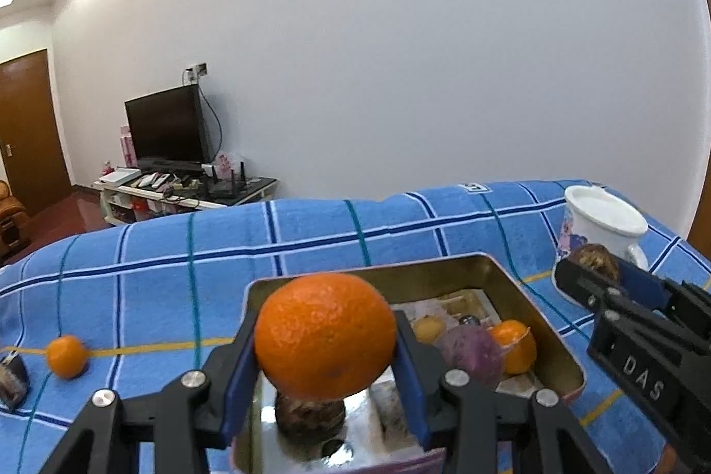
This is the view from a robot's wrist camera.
Q: Looking at the picture, what's the actual width of the small orange at <327, 329> (centimetres)? Roughly is fine.
A: 4 centimeters
Q: Do you think the blue checked cloth or the small orange at <327, 329> is closer to the camera?
A: the small orange
